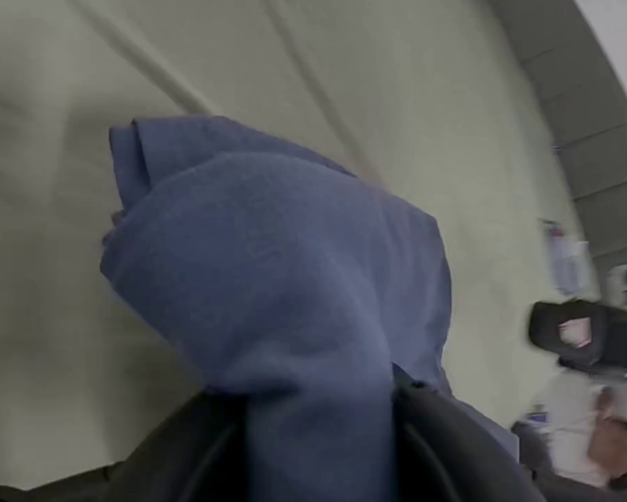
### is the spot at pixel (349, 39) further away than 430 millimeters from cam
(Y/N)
N

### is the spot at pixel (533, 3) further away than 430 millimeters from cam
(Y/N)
Y

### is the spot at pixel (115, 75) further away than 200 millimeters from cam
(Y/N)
N

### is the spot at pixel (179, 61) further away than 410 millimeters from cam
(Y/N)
N

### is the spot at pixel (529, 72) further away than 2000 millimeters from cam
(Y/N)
N

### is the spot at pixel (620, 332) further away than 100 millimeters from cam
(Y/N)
Y

